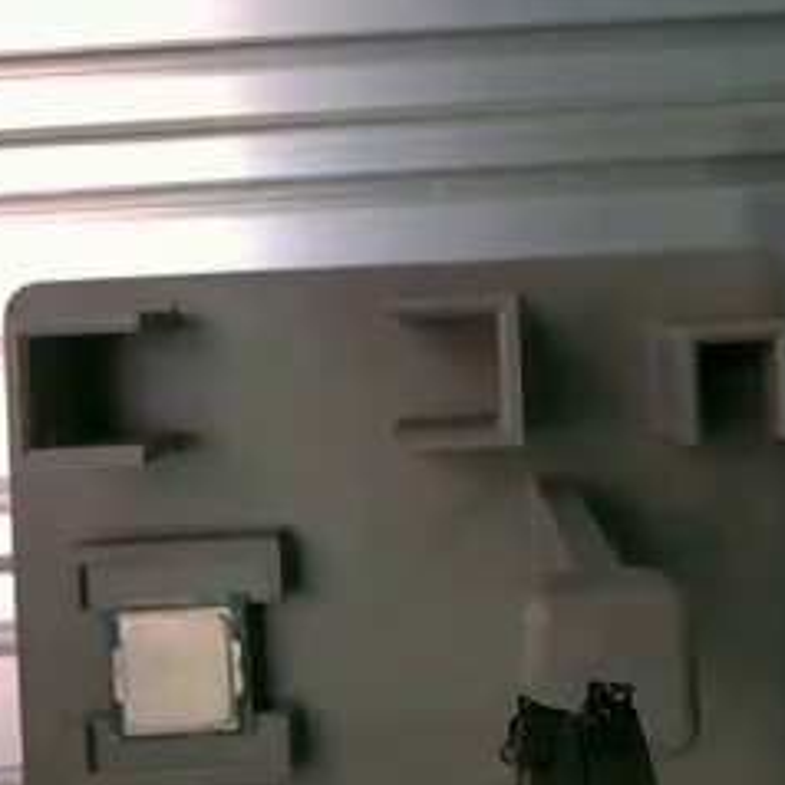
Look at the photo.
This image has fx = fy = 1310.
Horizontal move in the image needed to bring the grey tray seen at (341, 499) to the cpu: left.
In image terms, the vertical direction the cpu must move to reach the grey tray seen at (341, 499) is up.
